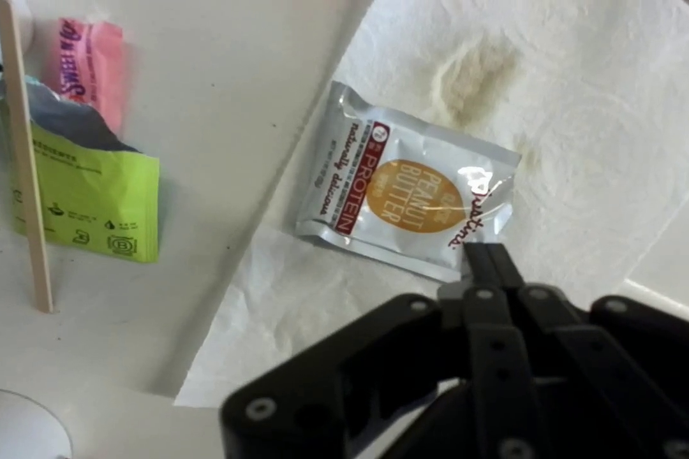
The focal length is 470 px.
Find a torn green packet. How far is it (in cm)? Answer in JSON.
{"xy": [104, 197], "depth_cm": 19.1}
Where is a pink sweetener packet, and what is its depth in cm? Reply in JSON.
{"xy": [104, 69], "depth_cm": 19.1}
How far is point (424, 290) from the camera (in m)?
0.238
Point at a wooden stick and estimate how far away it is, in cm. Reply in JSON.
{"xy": [28, 160], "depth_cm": 18.0}
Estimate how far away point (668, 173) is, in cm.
23.6
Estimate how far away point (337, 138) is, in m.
0.206
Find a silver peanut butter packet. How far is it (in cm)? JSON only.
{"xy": [411, 194], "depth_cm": 21.5}
